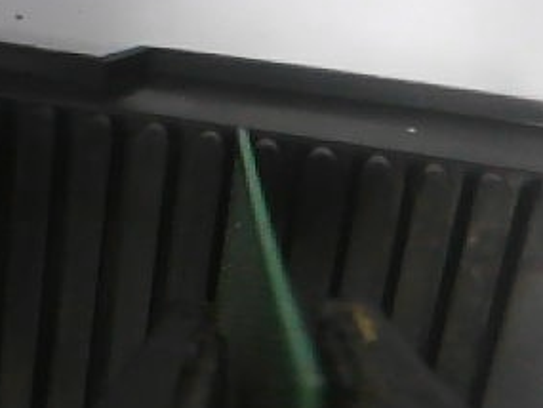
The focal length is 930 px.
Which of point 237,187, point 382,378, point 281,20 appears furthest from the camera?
point 281,20

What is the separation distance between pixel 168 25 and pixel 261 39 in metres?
0.02

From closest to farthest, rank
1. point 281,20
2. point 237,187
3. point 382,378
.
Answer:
point 382,378
point 237,187
point 281,20

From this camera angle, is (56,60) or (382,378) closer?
(382,378)

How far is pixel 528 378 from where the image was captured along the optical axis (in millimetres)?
162

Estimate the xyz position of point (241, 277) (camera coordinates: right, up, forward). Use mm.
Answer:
(-5, -11, 138)

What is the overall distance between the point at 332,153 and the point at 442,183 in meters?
0.02

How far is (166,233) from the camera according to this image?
6.30 inches

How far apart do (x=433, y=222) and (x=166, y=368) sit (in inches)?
2.58

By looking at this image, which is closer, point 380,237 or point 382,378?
point 382,378

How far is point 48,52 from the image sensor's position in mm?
169

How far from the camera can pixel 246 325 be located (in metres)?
0.12

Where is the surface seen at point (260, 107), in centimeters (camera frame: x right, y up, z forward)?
(-0.2, 1.7, 16.9)

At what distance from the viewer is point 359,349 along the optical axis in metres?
0.10

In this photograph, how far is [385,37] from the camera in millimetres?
183

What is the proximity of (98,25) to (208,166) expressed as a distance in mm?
49

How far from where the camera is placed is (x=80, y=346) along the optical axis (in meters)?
0.16

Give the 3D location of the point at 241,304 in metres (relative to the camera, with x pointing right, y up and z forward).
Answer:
(-0.004, -0.014, 0.132)

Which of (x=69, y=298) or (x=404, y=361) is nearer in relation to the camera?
(x=404, y=361)

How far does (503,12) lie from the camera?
0.18 meters

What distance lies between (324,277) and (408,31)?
0.06 meters

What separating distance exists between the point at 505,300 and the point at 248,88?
0.06 m

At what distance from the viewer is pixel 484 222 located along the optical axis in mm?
155
